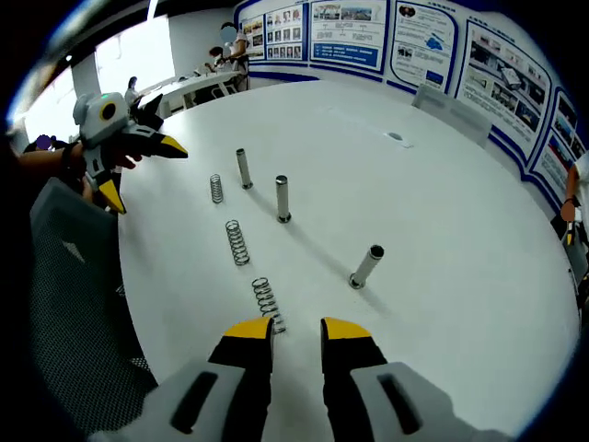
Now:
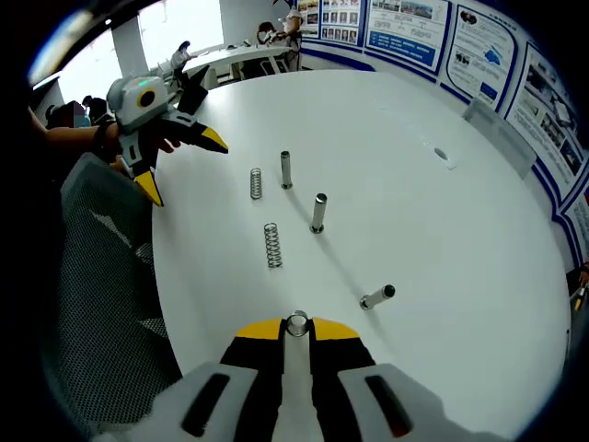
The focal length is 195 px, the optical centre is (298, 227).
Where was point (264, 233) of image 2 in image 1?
[227, 232]
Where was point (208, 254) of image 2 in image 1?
[175, 264]
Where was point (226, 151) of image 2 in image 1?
[186, 156]
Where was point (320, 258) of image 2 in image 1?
[293, 246]
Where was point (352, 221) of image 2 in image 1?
[318, 206]
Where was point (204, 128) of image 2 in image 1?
[163, 136]
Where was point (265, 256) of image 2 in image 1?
[231, 254]
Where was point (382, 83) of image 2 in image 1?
[327, 88]
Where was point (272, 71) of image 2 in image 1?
[223, 95]
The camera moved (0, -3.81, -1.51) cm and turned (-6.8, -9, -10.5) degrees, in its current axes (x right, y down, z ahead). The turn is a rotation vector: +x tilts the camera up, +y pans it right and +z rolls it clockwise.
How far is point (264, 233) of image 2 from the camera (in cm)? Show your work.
Match in image 1: (227, 232)
Lens distortion: small
With the camera's turn undone = (227, 232) rotated by (6.8, 9, 10.5) degrees = (262, 199)
Shift in y = 199 - 233 = -34 px
Pixels from centre = 199 - 227 = -28 px
Depth = (focal length * move down - pixels from centre * move ahead) / shift = (195 * (-3.81) - (-28) * (-1.51)) / (-34) = (-742.95 - 42.28) / (-34) = -785.23 / (-34) = 23.1 cm
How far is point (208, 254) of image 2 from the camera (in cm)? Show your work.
Match in image 1: (175, 264)
Lens distortion: too large to triangulate
Depth by eye: about 22.0 cm
